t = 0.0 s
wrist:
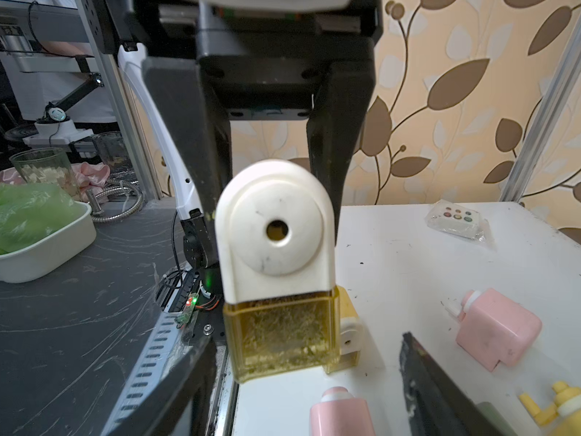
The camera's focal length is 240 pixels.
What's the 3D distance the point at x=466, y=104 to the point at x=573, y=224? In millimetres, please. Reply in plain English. Approximately 367 mm.
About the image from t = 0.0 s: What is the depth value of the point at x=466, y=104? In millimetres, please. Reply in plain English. Its depth is about 577 mm.
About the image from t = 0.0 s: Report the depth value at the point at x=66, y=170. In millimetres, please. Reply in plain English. Roughly 616 mm.
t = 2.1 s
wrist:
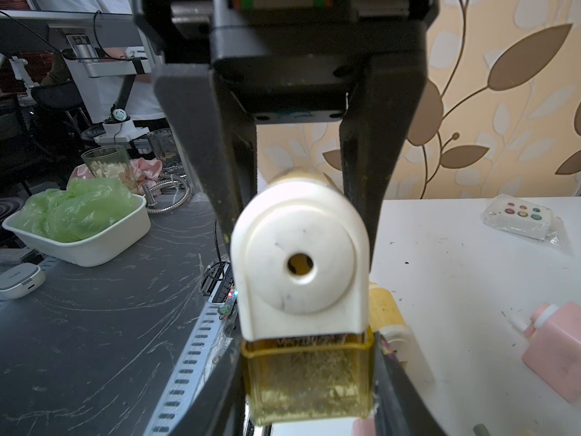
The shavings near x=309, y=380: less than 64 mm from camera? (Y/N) N.
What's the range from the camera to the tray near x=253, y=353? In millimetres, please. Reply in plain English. Roughly 89 mm from the viewpoint.
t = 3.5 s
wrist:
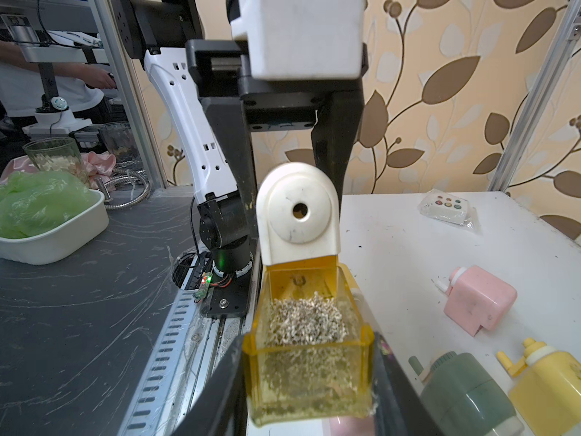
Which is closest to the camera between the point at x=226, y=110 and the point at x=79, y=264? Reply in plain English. The point at x=226, y=110 is nearer.
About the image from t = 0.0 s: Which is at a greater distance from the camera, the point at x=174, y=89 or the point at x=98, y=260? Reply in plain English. Farther: the point at x=98, y=260
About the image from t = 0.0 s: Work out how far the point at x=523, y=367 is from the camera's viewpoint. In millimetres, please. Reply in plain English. 299 mm or so.
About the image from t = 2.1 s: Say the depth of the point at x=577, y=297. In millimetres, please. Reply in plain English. 332 mm from the camera.
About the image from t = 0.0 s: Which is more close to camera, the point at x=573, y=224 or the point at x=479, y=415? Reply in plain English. The point at x=479, y=415 is closest.
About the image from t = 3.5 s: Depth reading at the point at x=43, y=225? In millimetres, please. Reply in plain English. Estimated at 487 mm.
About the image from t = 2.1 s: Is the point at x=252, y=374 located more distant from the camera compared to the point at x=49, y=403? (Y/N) N.
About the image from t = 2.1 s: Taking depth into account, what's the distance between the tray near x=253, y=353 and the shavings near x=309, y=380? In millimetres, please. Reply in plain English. About 23 mm.
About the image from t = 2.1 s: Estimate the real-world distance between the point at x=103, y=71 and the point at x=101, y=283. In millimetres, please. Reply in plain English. Approximately 522 mm.
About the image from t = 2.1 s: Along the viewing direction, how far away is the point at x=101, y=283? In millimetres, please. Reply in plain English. I'd say 474 mm.
